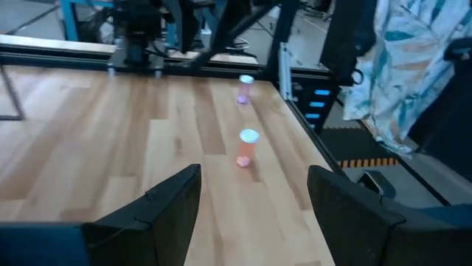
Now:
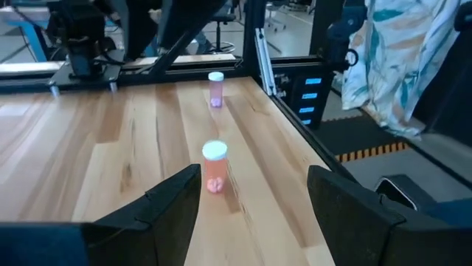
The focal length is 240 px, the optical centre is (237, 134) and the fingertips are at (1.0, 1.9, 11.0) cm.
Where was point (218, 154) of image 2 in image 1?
[252, 138]
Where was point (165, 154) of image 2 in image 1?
[204, 134]
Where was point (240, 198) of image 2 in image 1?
[260, 173]
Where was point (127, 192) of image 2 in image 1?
[179, 158]
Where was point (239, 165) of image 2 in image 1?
[260, 150]
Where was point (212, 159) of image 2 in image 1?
[247, 141]
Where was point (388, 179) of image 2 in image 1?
[368, 173]
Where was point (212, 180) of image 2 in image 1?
[241, 157]
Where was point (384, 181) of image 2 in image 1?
[365, 174]
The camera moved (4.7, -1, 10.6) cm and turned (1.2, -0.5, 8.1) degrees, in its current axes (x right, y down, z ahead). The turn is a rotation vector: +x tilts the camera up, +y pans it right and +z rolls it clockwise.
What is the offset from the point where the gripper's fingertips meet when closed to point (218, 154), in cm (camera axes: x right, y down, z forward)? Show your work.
In image 1: (252, 138)
Lens distortion: small
Without the rotation = (252, 138) rotated by (-1.2, 0.5, -8.1) degrees = (255, 141)
Parallax in x = 255 - 218 = 37 px
Pixels from centre = 255 - 237 = 18 px
Depth = (focal length × move right - pixels from centre × move ahead) / parallax = (240 × 4.7 - 18 × 10.6) / 37 = (1128 - 190.8) / 37 = 937.2 / 37 = 25.3 cm
Right of the camera = (x - centre x) × depth / focal length = (218 - 237) × 25.3 / 240 = -2.0 cm
Down from the camera = (y - centre y) × depth / focal length = (154 - 134) × 25.3 / 240 = 2.1 cm
From the fingertips = (right, down, depth) - fingertips = (-2.0, 2.1, 25.3) - (1.0, 1.9, 11.0) = (-3.0, 0.2, 14.3) cm
Is that point where the fingertips would close? no
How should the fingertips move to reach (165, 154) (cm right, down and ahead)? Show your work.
In image 1: (204, 134)
Lens distortion: small
Without the rotation = (204, 134) rotated by (-1.2, 0.5, -8.1) degrees = (207, 144)
Parallax in x = 207 - 165 = 42 px
Pixels from centre = 207 - 237 = -30 px
Depth = (focal length × move right - pixels from centre × move ahead) / parallax = (240 × 4.7 - (-30) × 10.6) / 42 = (1128 - (-318)) / 42 = 1446 / 42 = 34.4 cm
Right of the camera = (x - centre x) × depth / focal length = (165 - 237) × 34.4 / 240 = -10.3 cm
Down from the camera = (y - centre y) × depth / focal length = (154 - 134) × 34.4 / 240 = 2.9 cm
From the fingertips = (right, down, depth) - fingertips = (-10.3, 2.9, 34.4) - (1.0, 1.9, 11.0) = (-11.3, 1.0, 23.4) cm
Is that point where the fingertips would close? no
